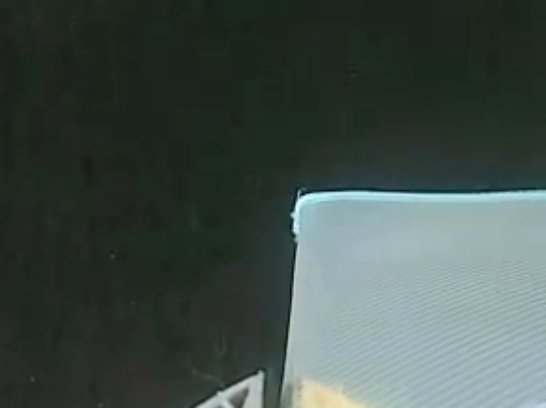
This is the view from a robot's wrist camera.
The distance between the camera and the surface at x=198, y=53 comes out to 12.5 inches.
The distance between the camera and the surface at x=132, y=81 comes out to 12.4 inches.
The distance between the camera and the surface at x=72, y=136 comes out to 12.2 inches.
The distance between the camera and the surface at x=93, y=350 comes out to 11.5 inches.
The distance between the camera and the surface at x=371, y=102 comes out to 12.5 inches.
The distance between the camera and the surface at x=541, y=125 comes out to 12.4 inches.
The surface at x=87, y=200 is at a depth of 11.9 inches.
